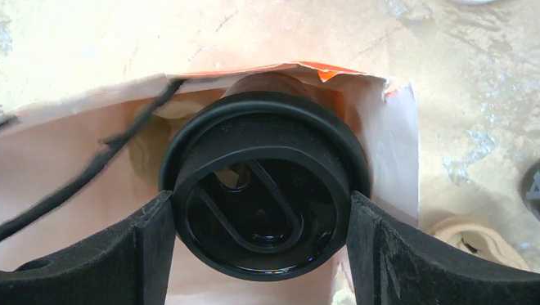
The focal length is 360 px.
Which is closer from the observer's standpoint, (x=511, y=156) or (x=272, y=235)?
(x=272, y=235)

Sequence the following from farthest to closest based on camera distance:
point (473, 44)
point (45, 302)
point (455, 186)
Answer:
point (455, 186)
point (473, 44)
point (45, 302)

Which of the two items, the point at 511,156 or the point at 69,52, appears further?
the point at 69,52

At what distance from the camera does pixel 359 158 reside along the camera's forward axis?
0.446 feet

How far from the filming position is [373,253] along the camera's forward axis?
10.9cm

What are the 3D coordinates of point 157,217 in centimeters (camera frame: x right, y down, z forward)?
(-3.7, 2.2, 11.6)

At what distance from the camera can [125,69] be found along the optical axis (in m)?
0.397

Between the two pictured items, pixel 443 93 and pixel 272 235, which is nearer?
pixel 272 235

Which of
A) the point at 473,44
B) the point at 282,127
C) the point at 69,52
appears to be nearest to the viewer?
the point at 282,127

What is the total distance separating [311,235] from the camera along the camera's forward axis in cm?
14.6

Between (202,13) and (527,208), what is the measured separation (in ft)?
1.285

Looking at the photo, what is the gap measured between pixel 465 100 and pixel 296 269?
11.27 inches

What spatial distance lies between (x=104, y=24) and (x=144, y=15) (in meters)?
0.049

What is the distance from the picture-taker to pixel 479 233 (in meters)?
0.324

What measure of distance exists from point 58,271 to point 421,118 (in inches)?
14.05

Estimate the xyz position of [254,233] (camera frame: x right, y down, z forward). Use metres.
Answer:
(-0.007, 0.035, 0.152)

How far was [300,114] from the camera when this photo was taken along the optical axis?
13.1 centimetres

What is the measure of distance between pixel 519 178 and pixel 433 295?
0.363 metres

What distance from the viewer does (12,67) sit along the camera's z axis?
418 millimetres

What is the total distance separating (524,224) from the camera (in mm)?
370

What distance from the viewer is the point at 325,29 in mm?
355

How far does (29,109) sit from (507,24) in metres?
0.524

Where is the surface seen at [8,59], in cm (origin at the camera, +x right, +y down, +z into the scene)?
(-31.1, -11.1, 41.6)
